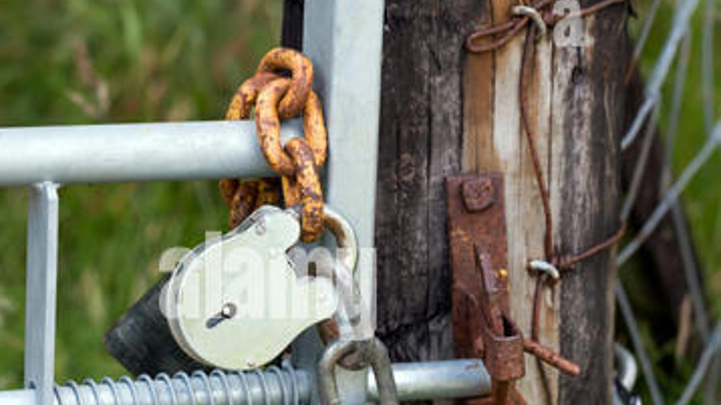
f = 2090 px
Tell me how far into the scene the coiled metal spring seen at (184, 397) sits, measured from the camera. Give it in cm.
108.0
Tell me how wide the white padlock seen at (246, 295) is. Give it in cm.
6.5
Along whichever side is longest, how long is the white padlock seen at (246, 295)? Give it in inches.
4.0
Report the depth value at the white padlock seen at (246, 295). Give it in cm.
104.9
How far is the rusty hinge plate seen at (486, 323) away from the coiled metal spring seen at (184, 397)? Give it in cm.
17.2
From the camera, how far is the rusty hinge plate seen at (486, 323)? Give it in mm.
1128
